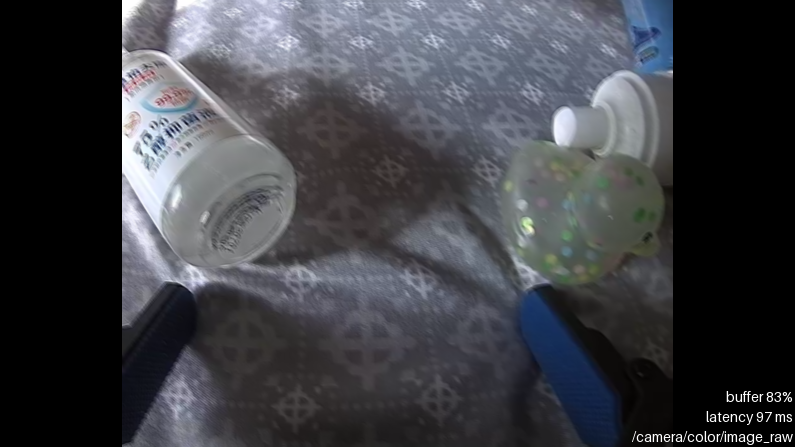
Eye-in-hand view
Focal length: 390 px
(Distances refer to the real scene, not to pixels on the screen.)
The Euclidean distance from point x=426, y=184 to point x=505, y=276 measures 0.040 m.
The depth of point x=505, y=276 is 0.116 m.
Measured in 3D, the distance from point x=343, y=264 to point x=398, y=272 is 0.016 m.
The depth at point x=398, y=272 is 0.115 m.
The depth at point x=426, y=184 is 0.127 m.
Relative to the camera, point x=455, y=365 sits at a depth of 0.104 m.
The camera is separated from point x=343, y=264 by 0.115 m.
